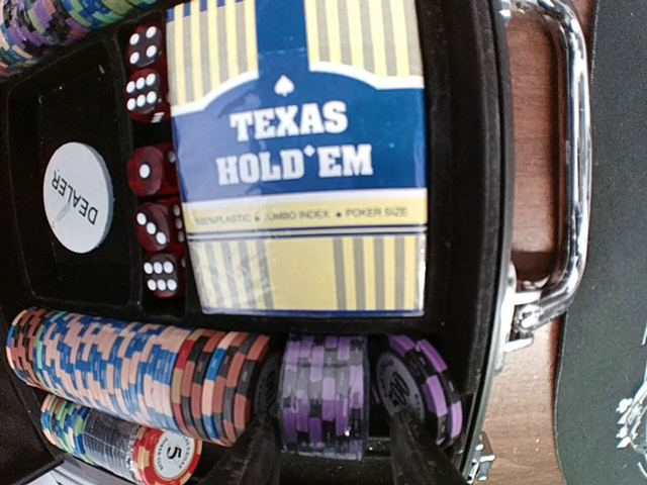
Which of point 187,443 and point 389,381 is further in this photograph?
point 187,443

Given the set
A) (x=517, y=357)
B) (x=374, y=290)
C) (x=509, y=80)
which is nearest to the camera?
(x=509, y=80)

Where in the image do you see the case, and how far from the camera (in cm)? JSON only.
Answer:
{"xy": [475, 202], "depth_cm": 7.0}

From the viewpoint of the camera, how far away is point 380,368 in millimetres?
96

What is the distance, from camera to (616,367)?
0.105 meters

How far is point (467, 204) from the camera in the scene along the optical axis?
2.88 inches

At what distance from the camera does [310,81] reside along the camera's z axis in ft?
0.239

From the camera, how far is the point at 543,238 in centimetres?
10.0

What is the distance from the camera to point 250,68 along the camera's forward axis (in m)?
0.073

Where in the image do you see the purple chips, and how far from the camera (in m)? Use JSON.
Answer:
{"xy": [324, 388], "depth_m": 0.081}

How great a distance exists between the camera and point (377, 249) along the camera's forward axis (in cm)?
8.4

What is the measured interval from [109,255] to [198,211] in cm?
6.6

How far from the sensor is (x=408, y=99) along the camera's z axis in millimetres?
71

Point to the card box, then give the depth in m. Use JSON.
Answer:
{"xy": [304, 152], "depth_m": 0.079}

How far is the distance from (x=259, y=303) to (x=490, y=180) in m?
0.068

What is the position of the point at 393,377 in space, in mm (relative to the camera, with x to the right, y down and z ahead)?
(17, 36, 91)

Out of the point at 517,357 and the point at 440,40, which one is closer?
the point at 440,40

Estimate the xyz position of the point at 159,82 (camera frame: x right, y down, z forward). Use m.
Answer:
(-0.053, -0.052, 0.085)

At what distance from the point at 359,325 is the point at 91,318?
10.1cm

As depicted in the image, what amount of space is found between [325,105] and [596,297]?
0.373 ft
